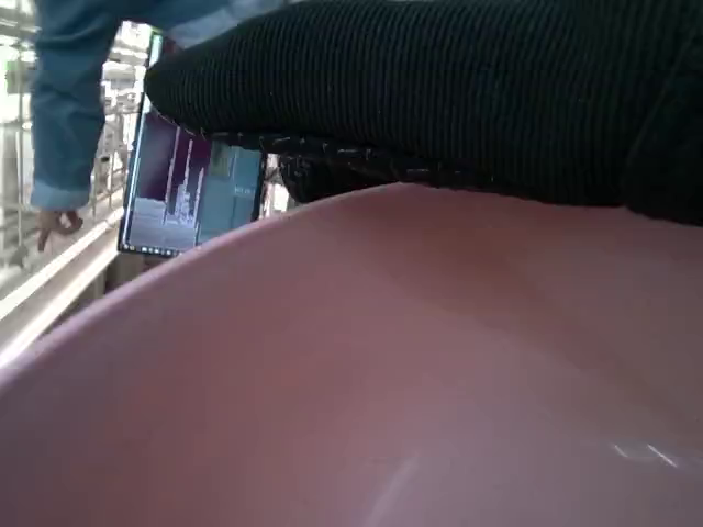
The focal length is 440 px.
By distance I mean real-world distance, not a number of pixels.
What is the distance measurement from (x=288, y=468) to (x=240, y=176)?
0.702 meters

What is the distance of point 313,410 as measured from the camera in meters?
0.080

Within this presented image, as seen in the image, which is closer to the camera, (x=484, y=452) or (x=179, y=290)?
(x=179, y=290)

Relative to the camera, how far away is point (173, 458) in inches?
2.51

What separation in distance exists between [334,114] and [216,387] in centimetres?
4.5

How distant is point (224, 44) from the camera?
0.233ft

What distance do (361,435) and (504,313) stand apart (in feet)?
0.117

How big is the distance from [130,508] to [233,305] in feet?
0.099

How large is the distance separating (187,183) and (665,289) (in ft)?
2.457

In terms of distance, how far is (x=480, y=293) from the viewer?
8.1cm

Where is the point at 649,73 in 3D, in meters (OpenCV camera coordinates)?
(0.029, -0.018, 0.043)

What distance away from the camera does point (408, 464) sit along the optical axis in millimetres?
85

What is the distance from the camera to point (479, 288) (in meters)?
0.080

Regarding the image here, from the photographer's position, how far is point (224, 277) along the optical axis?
0.067m

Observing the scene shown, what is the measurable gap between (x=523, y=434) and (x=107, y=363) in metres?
0.074

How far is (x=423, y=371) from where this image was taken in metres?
0.086

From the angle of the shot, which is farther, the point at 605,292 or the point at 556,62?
the point at 605,292

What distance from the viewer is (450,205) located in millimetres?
73

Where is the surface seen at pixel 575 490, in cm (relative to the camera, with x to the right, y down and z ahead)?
(4.1, 4.2, 8.1)

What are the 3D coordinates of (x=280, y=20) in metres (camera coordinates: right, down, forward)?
(-0.010, -0.036, 0.066)

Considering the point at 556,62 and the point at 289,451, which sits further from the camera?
the point at 289,451
